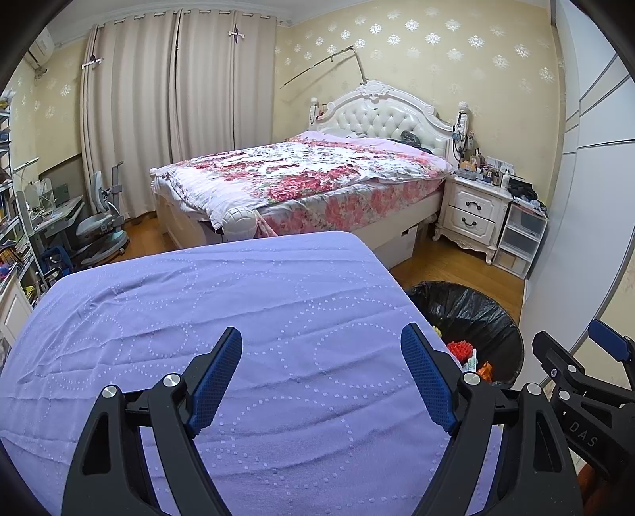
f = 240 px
Depth estimate for the point at (197,149), please. Tell me briefly.
=> Measured from the camera, the point at (197,149) is 2.4 m away.
i need the depth for the point at (422,206)
Tell me briefly.
=> The depth of the point at (422,206) is 1.5 m.
Please report the distance between the lens and the point at (423,268). Tell me briefly.
=> The point at (423,268) lies at roughly 1.5 m from the camera.
I'm wondering how far the point at (168,247) is from the point at (508,368). Tell me briefly.
=> Taking depth into account, the point at (508,368) and the point at (168,247) are 2.2 m apart.
